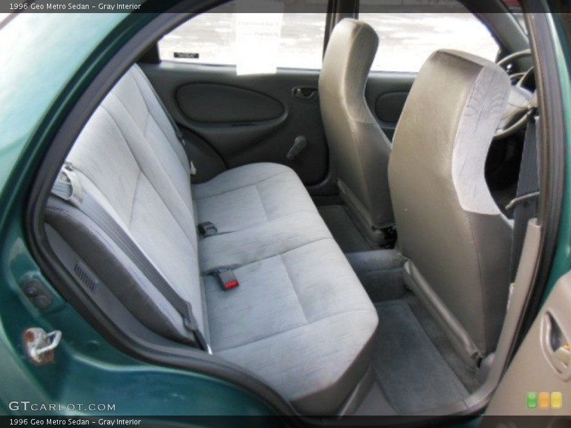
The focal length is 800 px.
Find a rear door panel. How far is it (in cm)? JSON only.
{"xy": [244, 116], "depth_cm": 298.0}
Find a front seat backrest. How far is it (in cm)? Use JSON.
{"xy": [453, 198], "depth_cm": 180.5}
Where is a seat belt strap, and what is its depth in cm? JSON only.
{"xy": [126, 246], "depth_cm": 167.6}
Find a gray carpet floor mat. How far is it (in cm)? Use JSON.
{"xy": [411, 363], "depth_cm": 213.9}
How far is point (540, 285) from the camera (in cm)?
165.2
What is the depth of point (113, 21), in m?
1.446
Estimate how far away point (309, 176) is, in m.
3.075
